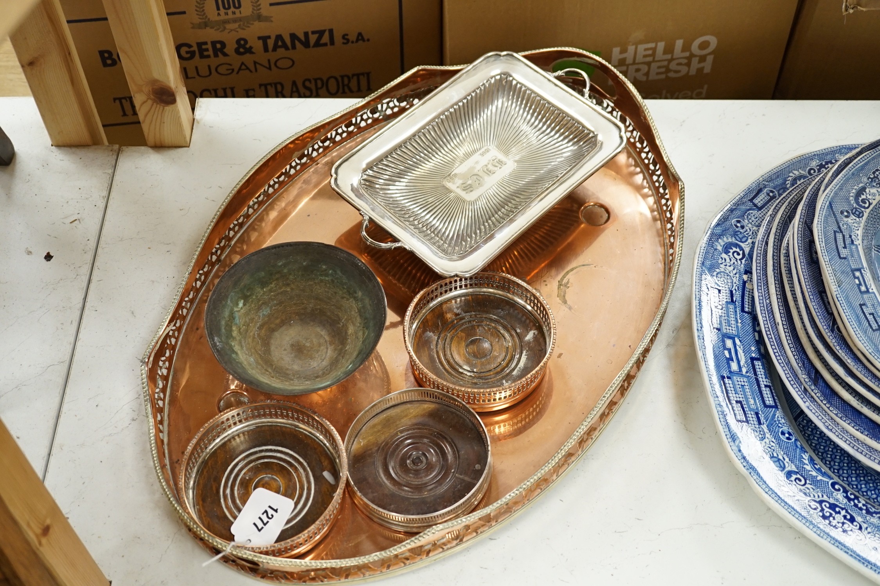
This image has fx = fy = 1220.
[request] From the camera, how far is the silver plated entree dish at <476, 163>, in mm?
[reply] 1176 mm
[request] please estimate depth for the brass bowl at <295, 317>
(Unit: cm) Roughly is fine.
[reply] 109 cm
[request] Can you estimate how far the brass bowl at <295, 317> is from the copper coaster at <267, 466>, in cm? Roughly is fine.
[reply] 14 cm
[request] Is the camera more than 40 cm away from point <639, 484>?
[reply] yes
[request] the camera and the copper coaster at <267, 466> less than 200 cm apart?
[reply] yes
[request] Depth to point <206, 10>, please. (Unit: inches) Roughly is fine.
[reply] 50 in
